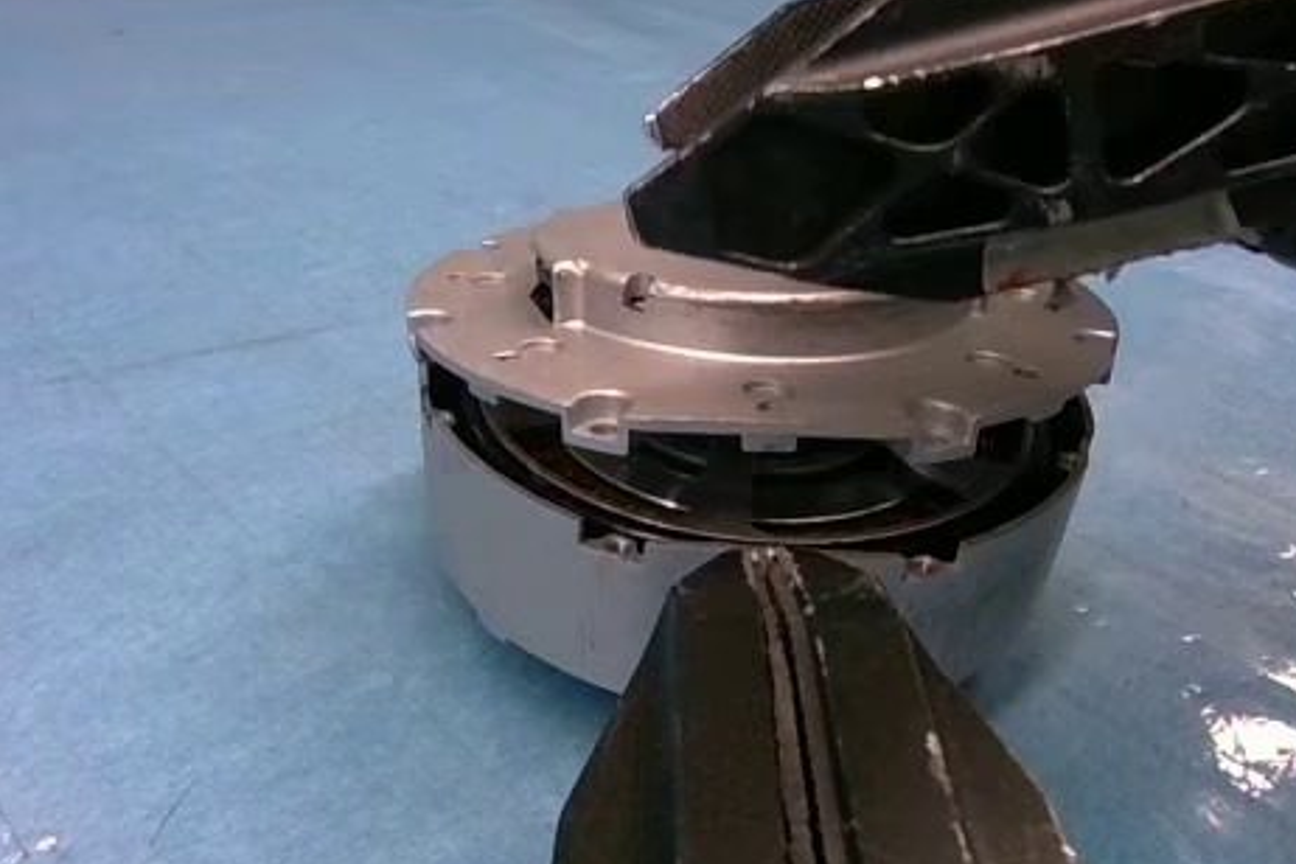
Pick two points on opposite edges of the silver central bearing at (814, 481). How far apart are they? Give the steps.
Physical size ≈ 7.6 cm
Edge pixels: (425, 413), (1063, 526)
Size in pixels = √((1063 − 425)² + (526 − 413)²) = 648 px
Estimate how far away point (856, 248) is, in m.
0.10
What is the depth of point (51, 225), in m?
0.26
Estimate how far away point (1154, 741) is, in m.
0.15
